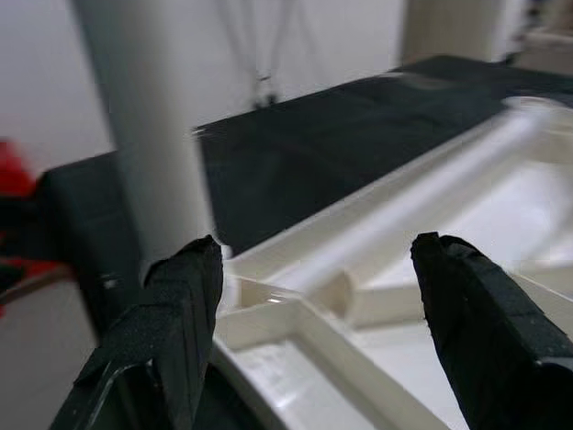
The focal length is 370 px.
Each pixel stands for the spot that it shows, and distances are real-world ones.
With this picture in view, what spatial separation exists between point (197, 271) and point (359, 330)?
0.18 meters

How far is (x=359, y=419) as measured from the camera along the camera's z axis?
0.19m

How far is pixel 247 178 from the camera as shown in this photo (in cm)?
40.6

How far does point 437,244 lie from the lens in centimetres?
9.1

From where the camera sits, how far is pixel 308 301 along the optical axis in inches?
9.40

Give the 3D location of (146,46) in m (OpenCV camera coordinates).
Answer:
(-0.057, -0.069, 0.151)

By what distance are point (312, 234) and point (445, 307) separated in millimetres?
216

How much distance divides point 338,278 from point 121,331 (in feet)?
0.69

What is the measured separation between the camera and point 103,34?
0.15 meters

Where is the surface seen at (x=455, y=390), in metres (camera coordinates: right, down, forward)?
(0.036, 0.037, 0.079)

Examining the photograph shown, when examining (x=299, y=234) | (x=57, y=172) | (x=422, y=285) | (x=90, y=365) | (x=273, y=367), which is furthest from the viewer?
(x=57, y=172)

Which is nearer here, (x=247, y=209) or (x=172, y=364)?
(x=172, y=364)

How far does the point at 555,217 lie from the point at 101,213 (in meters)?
0.42

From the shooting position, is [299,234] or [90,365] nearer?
[90,365]

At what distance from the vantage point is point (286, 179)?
1.316 feet

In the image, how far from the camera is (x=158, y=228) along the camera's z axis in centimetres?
20.2

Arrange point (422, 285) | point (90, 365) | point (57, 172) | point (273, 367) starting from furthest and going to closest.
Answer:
point (57, 172) > point (273, 367) > point (422, 285) > point (90, 365)

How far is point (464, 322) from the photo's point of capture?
0.244ft

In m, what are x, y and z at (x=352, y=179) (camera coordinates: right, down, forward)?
(0.069, -0.037, 0.393)

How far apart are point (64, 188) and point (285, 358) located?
32.0 cm

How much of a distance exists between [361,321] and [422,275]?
0.15 metres

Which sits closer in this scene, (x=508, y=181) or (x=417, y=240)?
(x=417, y=240)

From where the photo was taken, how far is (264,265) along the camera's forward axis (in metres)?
0.27
